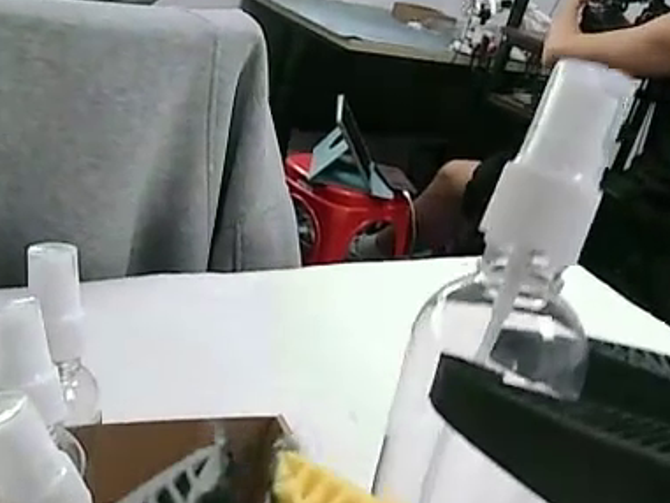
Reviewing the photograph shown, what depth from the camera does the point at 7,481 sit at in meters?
0.228

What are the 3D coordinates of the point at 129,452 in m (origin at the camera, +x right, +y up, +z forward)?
(-0.107, -0.105, 0.405)

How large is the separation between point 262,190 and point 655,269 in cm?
124.8

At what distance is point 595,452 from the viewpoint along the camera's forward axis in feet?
0.530

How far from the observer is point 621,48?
5.486ft

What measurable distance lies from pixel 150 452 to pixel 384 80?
2.147m

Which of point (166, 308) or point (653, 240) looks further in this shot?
point (653, 240)

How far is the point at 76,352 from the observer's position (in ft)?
1.059

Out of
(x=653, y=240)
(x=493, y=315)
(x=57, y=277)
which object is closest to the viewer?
(x=493, y=315)

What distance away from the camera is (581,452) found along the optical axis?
163mm

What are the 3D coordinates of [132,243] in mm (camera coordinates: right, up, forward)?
(-178, 7, 693)

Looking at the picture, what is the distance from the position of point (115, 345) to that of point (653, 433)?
18.43 inches

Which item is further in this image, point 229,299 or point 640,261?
point 640,261

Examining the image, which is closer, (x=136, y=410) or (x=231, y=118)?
(x=136, y=410)

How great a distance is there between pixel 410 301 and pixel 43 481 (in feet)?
1.706

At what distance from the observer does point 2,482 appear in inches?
9.02

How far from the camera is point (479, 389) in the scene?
0.182 meters

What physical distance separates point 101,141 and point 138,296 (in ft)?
0.419

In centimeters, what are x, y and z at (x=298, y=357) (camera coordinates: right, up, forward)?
(-2.8, -8.1, 59.8)

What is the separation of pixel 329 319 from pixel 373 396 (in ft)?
0.352

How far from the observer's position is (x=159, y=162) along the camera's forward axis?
26.03 inches

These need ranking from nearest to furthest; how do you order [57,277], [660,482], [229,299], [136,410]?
[660,482], [57,277], [136,410], [229,299]

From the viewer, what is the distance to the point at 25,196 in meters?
0.601
